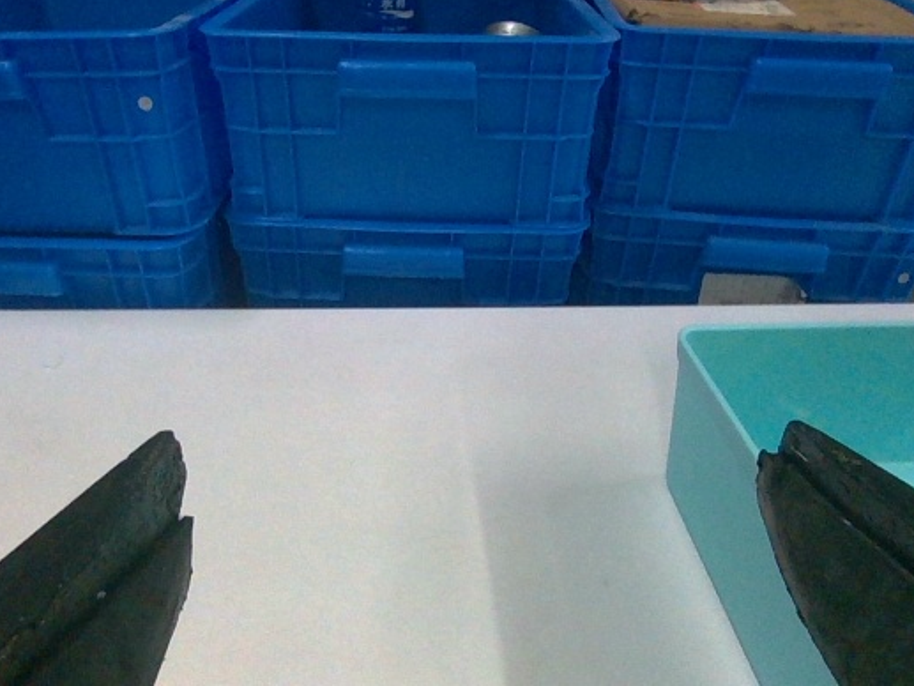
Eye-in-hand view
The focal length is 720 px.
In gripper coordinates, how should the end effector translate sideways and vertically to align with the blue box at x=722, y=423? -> right by 132 mm, down by 155 mm
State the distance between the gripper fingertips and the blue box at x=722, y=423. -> around 269 mm
